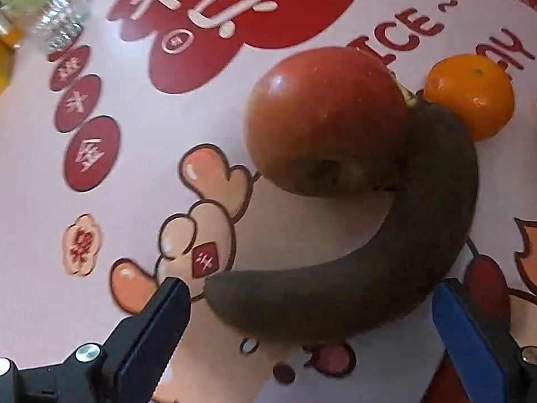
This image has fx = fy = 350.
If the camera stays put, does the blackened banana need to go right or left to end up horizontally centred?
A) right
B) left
B
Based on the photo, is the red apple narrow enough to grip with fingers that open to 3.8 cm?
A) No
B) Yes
A
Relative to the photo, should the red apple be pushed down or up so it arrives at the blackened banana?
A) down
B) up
A
